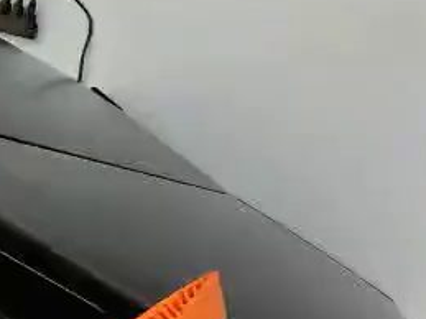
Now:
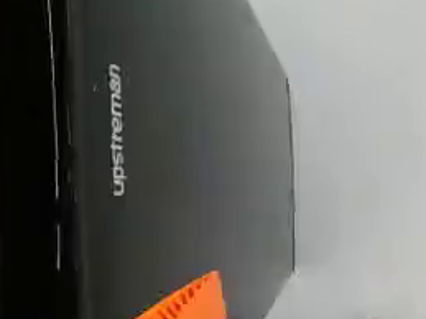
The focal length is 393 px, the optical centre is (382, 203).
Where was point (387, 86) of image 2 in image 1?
[341, 190]
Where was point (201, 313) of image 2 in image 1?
on the gripper
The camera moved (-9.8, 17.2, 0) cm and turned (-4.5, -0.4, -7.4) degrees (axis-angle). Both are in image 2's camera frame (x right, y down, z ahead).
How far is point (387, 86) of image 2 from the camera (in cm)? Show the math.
In image 1: (341, 190)
Lens distortion: small
With the camera's turn undone = (341, 190) rotated by (4.5, 0.4, 7.4) degrees = (348, 154)
Parallax in y = 154 - 86 = 68 px
Pixels from centre = 154 - 203 = -49 px
Depth = (focal length × move down - pixels from centre × move ahead) / parallax = (393 × 17.2 - (-49) × 0) / 68 = (6759.6 - 0) / 68 = 6759.6 / 68 = 99.4 cm
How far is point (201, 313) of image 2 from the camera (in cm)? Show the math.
In image 1: it moves with the camera, so can't triangulate
Depth ≈ 15.7 cm
